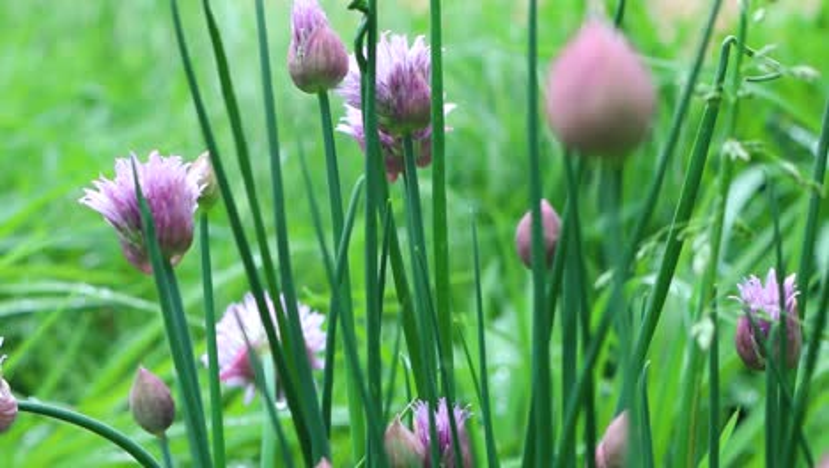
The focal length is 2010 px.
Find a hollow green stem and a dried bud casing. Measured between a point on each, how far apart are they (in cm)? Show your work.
Hollow green stem: pixel (682, 206), depth: about 49.9 cm
Dried bud casing: pixel (599, 93), depth: about 33.6 cm
Gap across the image: about 3.9 cm
Depth gap = 49.9 - 33.6 = 16.3 cm
Distance = sqrt(gap across the image^2 + depth gap^2) = sqrt(3.9^2 + 16.3^2) = 16.8 cm
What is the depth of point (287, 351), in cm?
48.8
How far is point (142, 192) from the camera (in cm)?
48.3
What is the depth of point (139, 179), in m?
0.485
